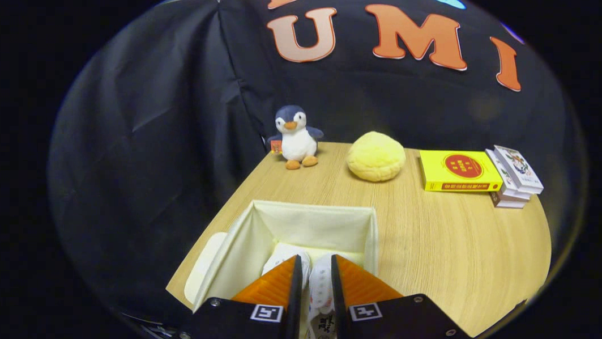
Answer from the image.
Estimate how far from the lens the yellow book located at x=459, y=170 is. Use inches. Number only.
15
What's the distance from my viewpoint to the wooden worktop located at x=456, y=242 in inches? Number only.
11
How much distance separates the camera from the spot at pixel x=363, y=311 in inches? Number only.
2
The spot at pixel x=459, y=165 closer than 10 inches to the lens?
No.
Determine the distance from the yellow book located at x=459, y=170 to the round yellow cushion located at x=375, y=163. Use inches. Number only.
10
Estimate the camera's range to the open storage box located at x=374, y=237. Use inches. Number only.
8
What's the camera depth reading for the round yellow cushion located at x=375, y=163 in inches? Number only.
18
